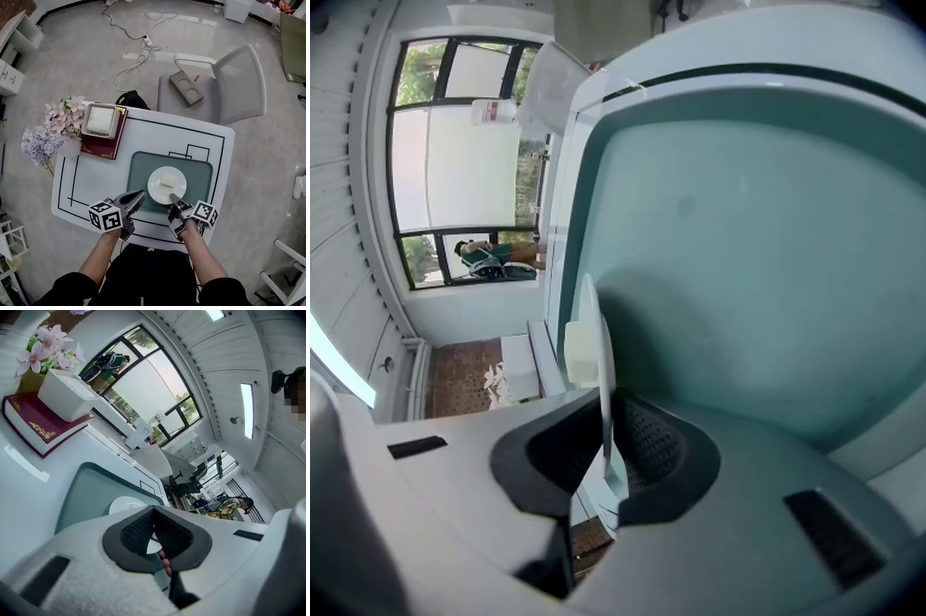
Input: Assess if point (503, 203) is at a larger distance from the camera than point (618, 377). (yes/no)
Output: Yes
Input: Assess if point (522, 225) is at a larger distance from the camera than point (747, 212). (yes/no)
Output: Yes
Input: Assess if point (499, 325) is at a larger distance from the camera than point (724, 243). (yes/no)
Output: Yes
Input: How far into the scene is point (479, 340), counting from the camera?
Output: 3.10 m
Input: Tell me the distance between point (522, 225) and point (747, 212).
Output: 3.11 m
